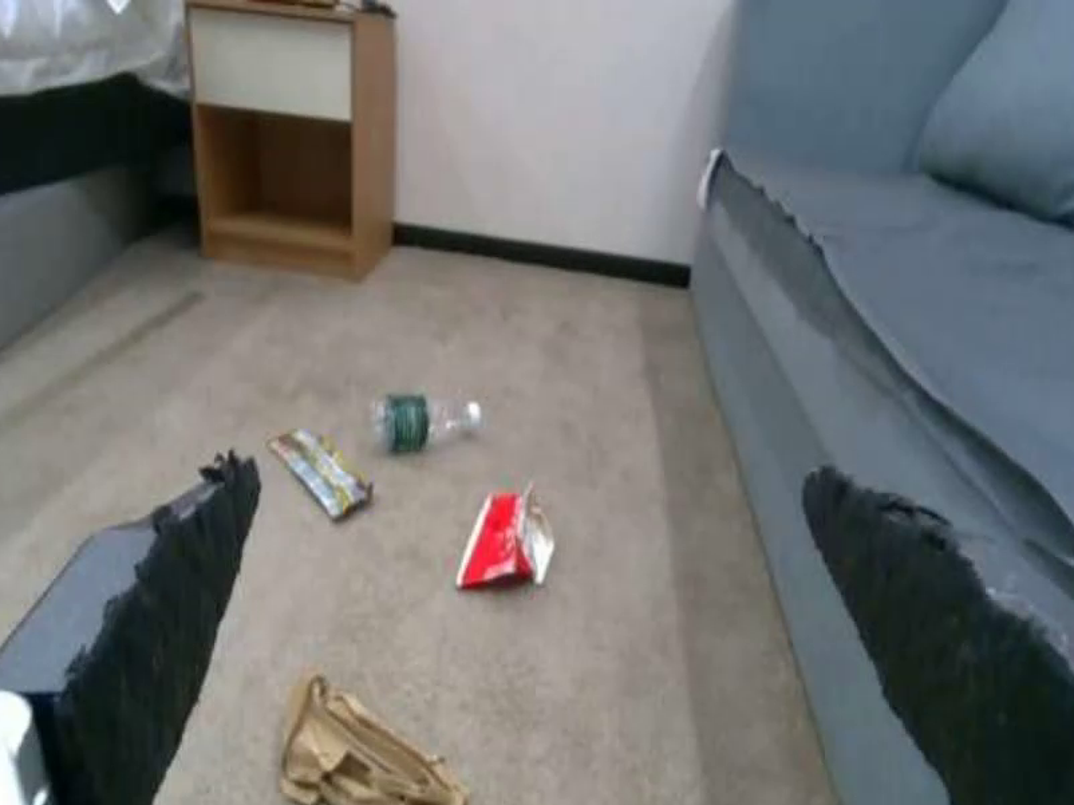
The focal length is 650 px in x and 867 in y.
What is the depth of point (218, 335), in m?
1.251
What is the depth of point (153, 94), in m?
1.477
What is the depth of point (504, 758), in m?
0.586
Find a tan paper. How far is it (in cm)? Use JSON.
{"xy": [398, 794], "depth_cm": 51.2}
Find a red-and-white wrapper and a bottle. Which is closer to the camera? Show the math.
Red-and-white wrapper: at (513, 544), depth ≈ 77.5 cm
Bottle: at (406, 423), depth ≈ 95.1 cm
Compare the depths: 77.5 < 95.1
Answer: red-and-white wrapper
